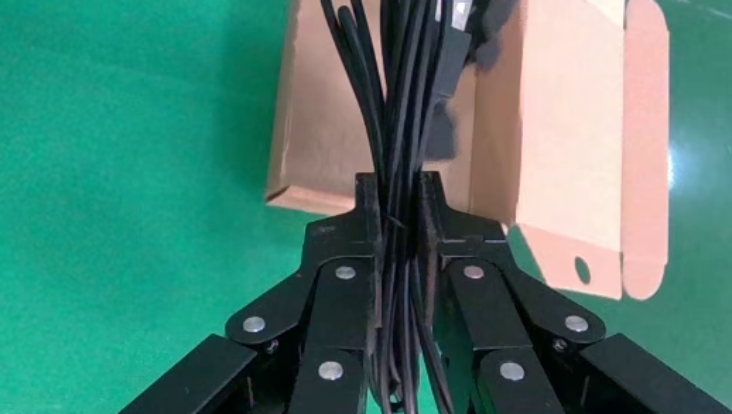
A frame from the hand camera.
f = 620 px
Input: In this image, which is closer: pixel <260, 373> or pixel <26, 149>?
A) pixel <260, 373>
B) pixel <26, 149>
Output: A
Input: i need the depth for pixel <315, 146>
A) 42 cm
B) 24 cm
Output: A
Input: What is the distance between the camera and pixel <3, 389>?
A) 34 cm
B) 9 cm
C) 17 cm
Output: A
